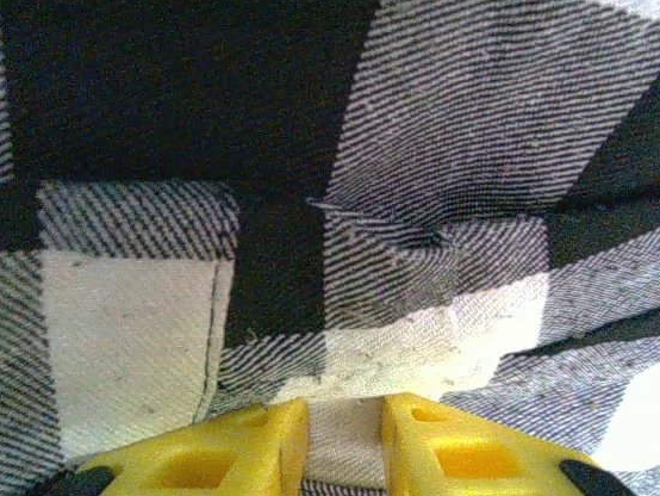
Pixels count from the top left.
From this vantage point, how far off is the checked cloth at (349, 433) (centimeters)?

8.9 cm

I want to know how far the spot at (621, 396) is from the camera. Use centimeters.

9.8 cm

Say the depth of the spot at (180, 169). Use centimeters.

6.0 cm

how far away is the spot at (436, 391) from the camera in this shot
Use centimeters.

8.5 cm

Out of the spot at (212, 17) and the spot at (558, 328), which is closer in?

The spot at (212, 17)

